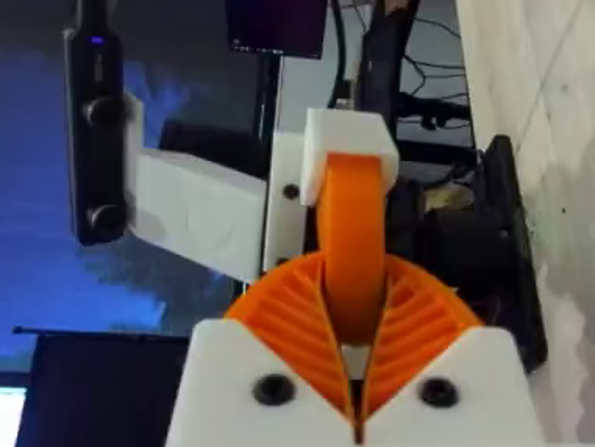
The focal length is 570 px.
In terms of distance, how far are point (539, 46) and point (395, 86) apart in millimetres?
479

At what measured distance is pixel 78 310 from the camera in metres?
2.385

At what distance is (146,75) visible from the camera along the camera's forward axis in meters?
2.593

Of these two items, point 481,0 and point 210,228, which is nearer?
point 210,228

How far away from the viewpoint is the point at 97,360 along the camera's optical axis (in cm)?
190.6

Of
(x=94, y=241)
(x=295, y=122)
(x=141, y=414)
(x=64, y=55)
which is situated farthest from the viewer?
(x=295, y=122)

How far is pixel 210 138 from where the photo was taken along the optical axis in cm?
36.2

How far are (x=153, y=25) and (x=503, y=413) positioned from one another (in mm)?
2774

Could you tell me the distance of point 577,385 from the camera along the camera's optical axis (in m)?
0.337

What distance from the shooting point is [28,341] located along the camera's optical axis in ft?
7.706

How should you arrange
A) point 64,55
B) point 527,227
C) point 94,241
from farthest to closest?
point 527,227 > point 94,241 > point 64,55

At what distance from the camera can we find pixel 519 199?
0.443m

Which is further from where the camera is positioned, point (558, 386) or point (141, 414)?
point (141, 414)

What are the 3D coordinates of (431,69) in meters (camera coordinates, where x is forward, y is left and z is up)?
(2.325, -0.554, 0.634)

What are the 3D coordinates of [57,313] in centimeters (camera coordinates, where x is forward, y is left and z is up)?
(237.7, 96.3, -36.3)

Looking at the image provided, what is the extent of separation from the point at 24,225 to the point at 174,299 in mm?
681

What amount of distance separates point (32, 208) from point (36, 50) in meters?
0.703

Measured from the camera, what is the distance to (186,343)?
198.2cm

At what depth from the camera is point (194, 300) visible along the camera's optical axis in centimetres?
241.2

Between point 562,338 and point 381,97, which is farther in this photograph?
point 381,97

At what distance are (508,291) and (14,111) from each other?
2552 millimetres

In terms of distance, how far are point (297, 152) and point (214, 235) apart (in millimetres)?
86

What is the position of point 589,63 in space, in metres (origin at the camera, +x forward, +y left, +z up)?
(0.357, -0.189, 0.104)
